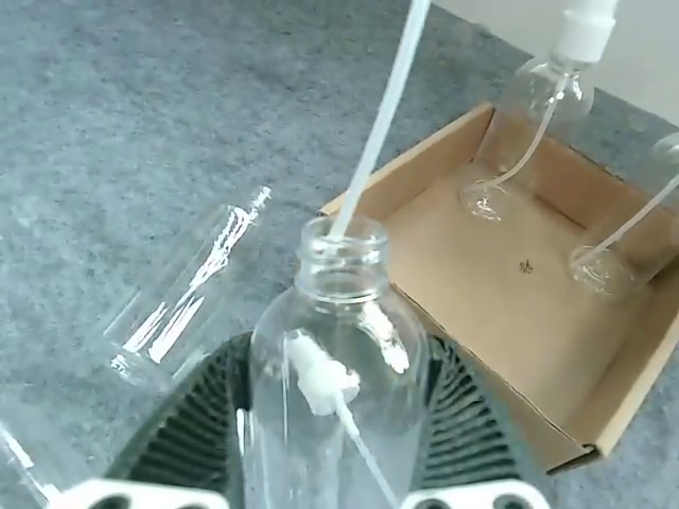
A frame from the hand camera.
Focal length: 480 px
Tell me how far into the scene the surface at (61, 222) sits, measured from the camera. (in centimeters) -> Approximately 25.1 centimeters
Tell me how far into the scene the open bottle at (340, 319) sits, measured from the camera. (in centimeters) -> Approximately 11.3 centimeters
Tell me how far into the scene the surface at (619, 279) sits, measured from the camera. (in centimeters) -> Approximately 27.8 centimeters
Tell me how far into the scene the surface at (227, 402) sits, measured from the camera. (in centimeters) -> Approximately 9.7 centimeters
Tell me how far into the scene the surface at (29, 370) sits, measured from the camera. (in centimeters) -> Approximately 20.3 centimeters
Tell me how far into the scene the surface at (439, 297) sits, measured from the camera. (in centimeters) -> Approximately 25.4 centimeters
